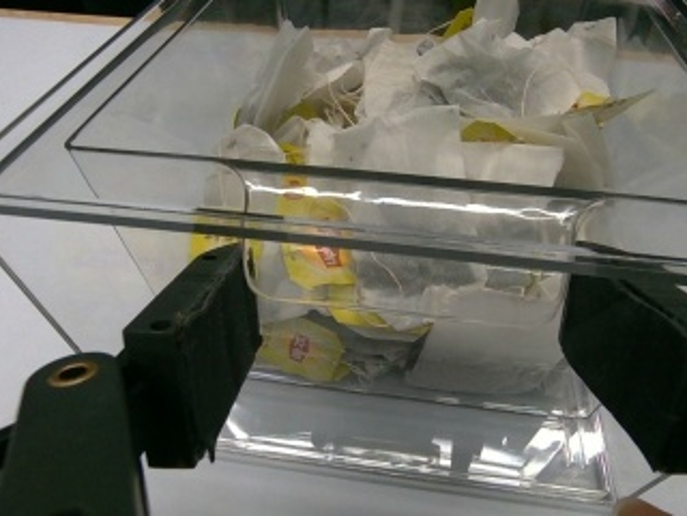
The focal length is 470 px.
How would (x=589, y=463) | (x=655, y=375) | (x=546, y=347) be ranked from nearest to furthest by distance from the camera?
(x=655, y=375) → (x=546, y=347) → (x=589, y=463)

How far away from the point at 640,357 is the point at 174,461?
0.242 feet

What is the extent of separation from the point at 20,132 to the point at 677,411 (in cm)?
12.3

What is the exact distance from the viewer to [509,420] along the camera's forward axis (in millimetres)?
165

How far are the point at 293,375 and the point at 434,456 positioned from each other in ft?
0.186

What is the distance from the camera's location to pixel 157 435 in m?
0.069

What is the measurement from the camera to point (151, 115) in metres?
0.127

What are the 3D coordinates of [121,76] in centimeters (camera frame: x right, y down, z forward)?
(-5.4, -4.4, 11.6)

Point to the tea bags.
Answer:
[421,138]

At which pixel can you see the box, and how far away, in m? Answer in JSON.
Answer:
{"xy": [46, 203], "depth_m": 0.080}

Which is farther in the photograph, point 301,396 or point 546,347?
point 301,396

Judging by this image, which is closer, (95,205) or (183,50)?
(95,205)

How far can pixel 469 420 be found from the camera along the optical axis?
166 mm

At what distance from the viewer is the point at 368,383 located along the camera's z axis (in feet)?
0.544

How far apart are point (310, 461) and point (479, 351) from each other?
0.230ft

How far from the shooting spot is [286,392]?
0.573 ft

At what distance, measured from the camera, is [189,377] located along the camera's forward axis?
6.8 centimetres

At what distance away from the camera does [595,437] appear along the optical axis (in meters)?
0.160

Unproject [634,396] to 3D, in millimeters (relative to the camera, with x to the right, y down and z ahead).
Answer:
(48, 23, 73)
